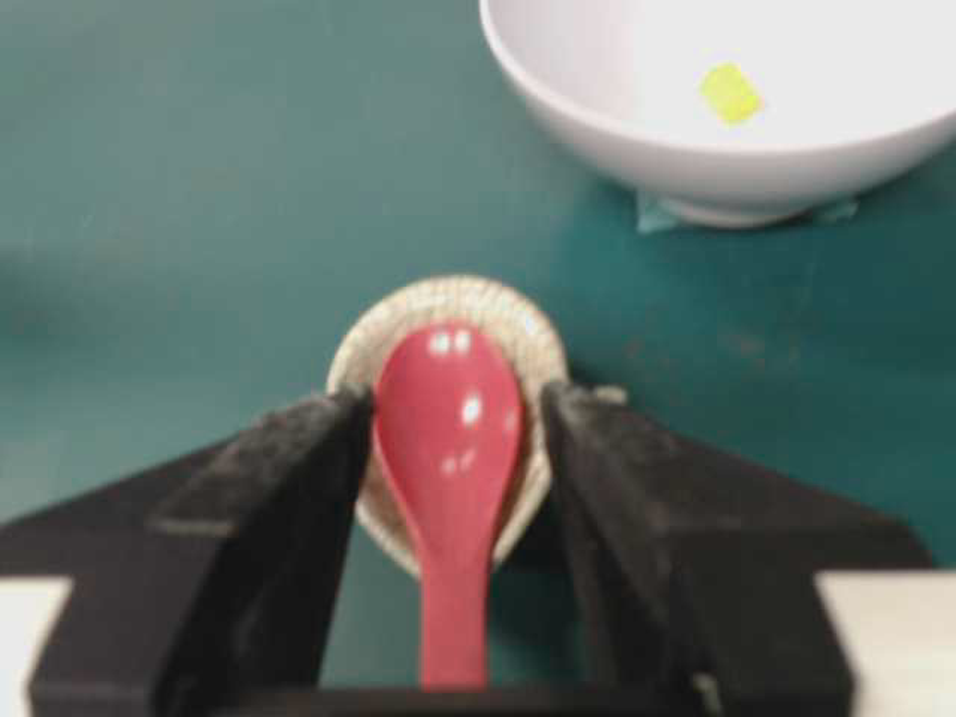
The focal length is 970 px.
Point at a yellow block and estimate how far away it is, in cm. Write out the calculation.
Pixel: (728, 90)
Edges: (713, 71), (747, 118)
Size in the image = sqrt((747 - 713)**2 + (118 - 71)**2) = 58 px
Physical size ~ 1.8 cm
Distance from the camera = focal length * physical size / size in the image = 970 * 1.8 / 58 = 30.1 cm
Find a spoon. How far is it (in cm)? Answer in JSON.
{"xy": [445, 395], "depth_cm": 24.9}
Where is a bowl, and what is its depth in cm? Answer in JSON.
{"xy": [629, 81], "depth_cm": 31.9}
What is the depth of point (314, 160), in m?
0.353
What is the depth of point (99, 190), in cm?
36.3
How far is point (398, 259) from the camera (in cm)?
31.4
